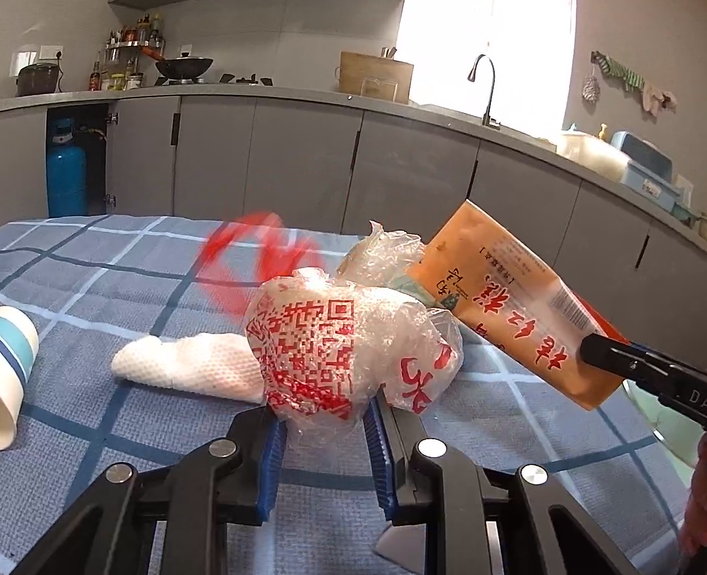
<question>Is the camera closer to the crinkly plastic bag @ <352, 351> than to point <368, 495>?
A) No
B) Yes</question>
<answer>B)</answer>
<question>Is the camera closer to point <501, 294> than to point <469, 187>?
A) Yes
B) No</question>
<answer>A)</answer>
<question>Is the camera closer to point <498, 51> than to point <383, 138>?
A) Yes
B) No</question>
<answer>B)</answer>
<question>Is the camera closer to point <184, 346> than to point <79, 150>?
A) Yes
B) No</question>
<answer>A)</answer>
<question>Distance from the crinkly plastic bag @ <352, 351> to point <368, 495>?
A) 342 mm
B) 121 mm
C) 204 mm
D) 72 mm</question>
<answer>B)</answer>
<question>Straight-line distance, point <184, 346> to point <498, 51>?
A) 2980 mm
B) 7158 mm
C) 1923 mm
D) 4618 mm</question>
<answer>C)</answer>
